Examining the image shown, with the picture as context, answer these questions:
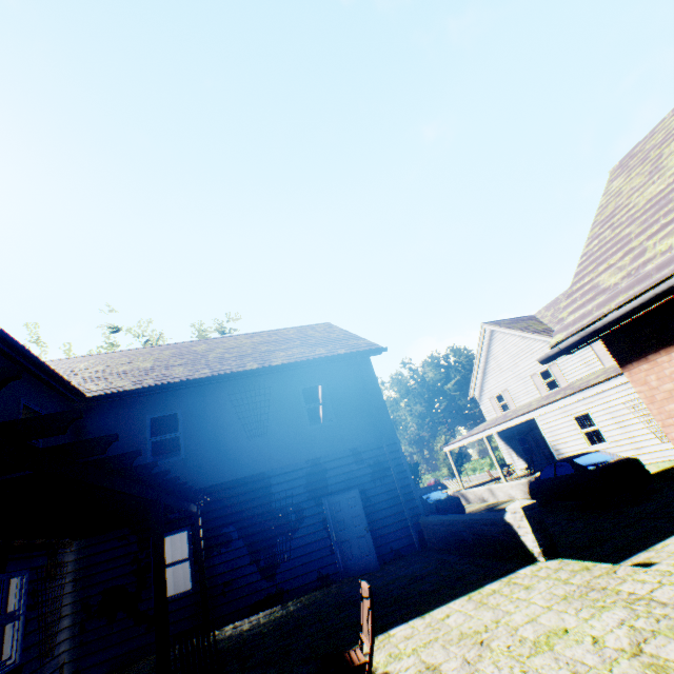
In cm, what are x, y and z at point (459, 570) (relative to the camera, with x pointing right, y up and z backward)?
(271, -515, -745)

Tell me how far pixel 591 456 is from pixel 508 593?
29.8 feet

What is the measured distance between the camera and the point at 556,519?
11.4 m

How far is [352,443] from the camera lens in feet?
38.8

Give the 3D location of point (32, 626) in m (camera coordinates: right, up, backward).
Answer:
(-6.33, -6.00, -7.00)

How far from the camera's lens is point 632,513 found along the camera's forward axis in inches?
374

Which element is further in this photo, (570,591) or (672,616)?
(570,591)

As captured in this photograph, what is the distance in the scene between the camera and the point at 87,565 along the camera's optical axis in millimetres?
8812

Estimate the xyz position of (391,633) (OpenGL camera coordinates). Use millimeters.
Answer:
(864, -4725, -5371)

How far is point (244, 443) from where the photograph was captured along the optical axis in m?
11.1

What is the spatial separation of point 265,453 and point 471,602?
7.15 metres

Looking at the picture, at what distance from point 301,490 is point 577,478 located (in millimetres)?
9581

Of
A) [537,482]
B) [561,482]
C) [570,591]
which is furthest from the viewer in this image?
[537,482]

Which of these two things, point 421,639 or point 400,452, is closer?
point 421,639

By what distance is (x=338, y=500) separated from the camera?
10.7 meters

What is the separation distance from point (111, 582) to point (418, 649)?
8370 mm

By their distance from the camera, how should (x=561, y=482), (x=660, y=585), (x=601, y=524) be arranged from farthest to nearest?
(x=561, y=482) → (x=601, y=524) → (x=660, y=585)

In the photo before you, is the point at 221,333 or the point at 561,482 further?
the point at 221,333

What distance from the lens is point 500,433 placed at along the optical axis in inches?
1091

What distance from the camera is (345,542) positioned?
1020 cm

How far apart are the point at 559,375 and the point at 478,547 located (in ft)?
58.3

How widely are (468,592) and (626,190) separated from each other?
8.56 m

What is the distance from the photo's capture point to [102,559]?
8930 mm
